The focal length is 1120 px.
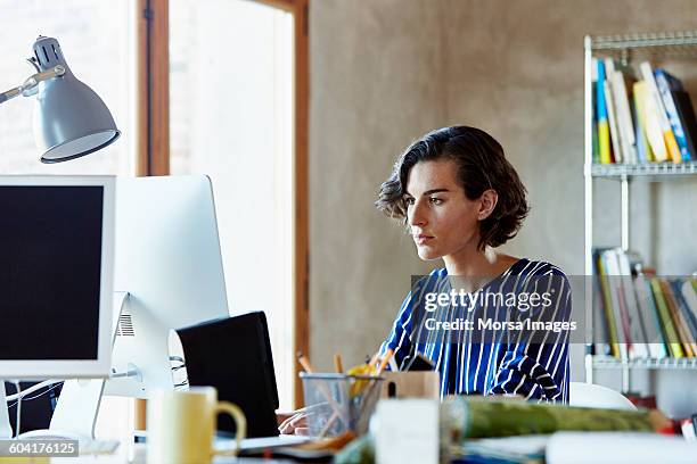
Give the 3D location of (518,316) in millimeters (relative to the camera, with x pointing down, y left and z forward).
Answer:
(167, -335, 2195)

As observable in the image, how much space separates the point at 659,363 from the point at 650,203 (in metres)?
0.63

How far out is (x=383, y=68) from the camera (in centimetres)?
397

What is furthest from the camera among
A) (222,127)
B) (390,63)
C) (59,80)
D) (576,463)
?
(390,63)

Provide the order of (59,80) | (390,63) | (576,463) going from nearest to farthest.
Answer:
1. (576,463)
2. (59,80)
3. (390,63)

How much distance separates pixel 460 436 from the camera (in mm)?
1363

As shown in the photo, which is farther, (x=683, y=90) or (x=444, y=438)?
(x=683, y=90)

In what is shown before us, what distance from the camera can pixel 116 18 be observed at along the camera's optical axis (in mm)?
2930

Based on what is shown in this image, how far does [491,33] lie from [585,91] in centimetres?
63

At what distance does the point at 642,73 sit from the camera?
3.59 meters

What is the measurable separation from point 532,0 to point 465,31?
0.91 feet

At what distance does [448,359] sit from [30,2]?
1.36 metres

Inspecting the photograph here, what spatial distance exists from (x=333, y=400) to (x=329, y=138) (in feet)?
7.68

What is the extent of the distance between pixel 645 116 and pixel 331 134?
1019mm

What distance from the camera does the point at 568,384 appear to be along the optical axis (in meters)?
2.24

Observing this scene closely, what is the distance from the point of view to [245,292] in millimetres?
3463

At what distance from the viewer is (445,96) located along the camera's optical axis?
4.27 m

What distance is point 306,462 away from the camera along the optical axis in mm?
1400

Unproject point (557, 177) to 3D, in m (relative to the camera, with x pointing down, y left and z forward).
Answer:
(-0.20, -0.76, 4.04)

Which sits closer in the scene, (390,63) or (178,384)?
(178,384)

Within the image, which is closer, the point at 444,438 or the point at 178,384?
the point at 444,438

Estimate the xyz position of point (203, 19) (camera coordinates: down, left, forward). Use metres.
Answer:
(-0.62, 0.42, 3.25)

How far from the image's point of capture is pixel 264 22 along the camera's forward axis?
3539 mm
